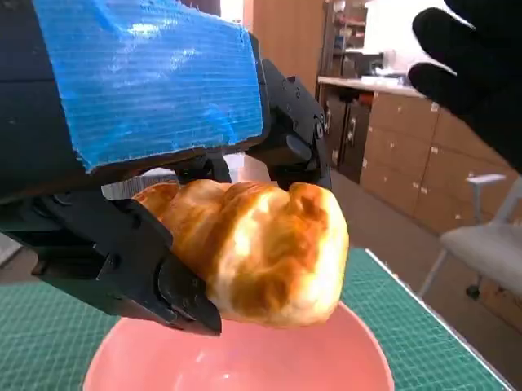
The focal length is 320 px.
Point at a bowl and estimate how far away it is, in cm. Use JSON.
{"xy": [334, 354], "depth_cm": 26.7}
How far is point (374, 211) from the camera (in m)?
2.479
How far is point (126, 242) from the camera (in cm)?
9.0
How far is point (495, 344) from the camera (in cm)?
131.6
